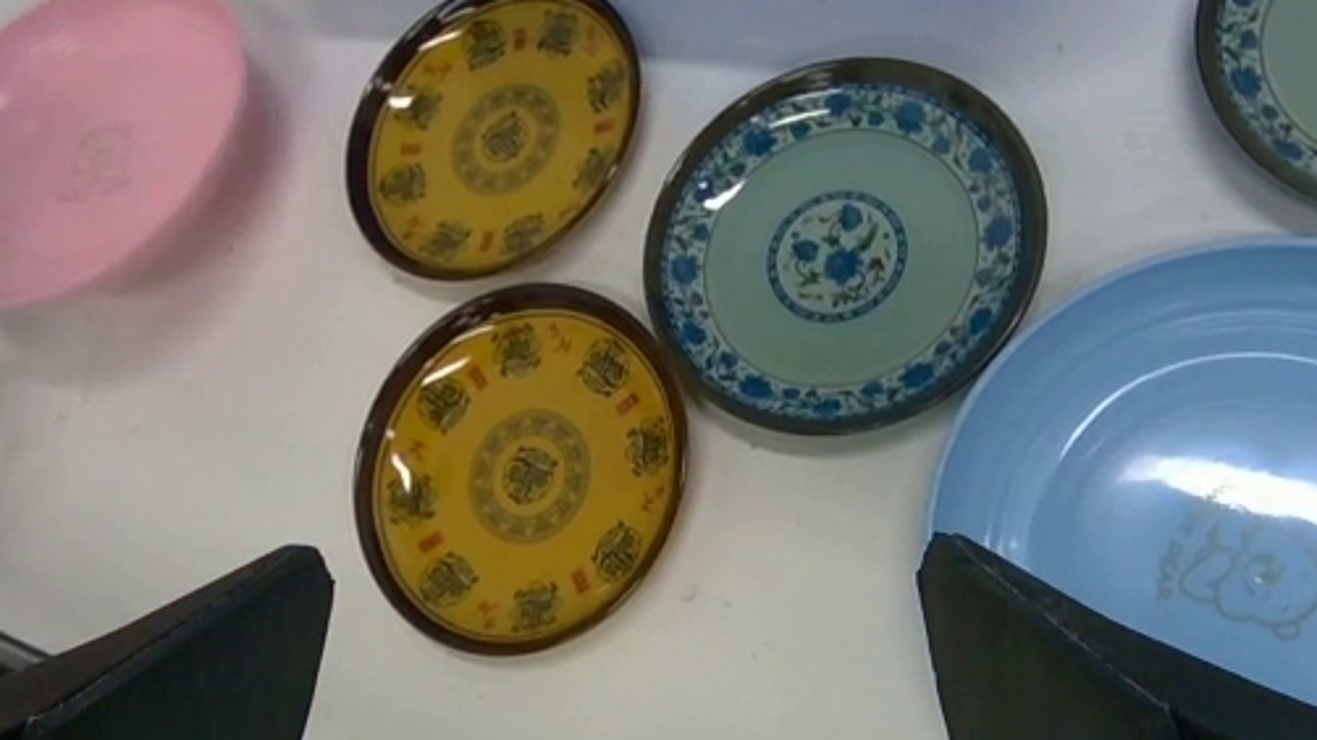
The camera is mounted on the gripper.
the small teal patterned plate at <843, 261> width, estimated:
15.0 cm
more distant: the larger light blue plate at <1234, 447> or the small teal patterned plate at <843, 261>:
The small teal patterned plate
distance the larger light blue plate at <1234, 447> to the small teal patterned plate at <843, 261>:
15.3 cm
